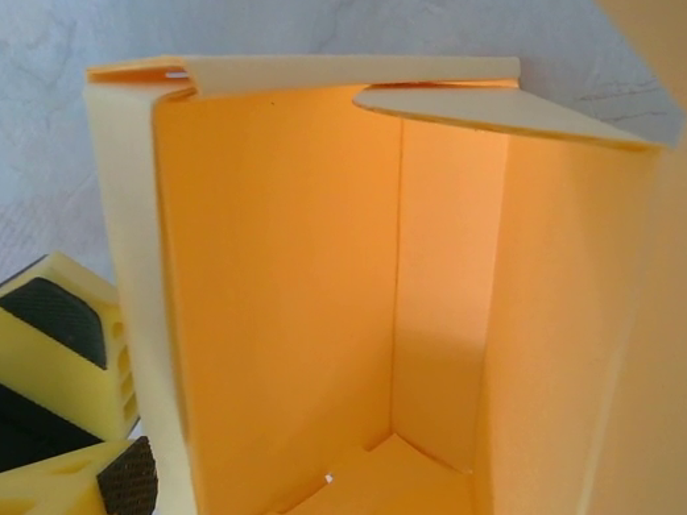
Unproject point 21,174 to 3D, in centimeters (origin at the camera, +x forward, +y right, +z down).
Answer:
(40.2, -25.0, -6.5)

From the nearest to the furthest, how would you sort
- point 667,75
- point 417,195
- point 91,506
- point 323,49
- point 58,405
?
1. point 91,506
2. point 667,75
3. point 58,405
4. point 417,195
5. point 323,49

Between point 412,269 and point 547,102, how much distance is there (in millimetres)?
68

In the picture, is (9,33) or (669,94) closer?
(669,94)

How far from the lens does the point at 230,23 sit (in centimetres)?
21.2

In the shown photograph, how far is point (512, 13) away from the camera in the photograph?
0.14 metres

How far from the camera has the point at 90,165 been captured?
0.33 metres

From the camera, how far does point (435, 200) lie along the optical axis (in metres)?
0.16

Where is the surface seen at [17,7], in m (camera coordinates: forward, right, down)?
(0.326, -0.204, -0.157)

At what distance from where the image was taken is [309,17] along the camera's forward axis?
18.7 centimetres

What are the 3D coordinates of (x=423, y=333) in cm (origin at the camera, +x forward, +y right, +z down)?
(18.4, 2.9, 2.7)

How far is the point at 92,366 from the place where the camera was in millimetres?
125

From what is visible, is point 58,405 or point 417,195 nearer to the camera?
point 58,405

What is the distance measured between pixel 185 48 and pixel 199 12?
0.02 metres

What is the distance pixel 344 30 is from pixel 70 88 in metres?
0.21

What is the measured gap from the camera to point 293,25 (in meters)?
0.19

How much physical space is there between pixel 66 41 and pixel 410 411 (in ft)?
0.92

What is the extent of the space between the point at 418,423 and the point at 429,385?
18 millimetres

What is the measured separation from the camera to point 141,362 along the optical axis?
0.12 m

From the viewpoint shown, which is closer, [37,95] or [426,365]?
[426,365]

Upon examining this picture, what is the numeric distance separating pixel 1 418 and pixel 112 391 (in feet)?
0.15

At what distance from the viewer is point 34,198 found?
39.9cm

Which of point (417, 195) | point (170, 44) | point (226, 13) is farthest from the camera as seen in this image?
point (170, 44)
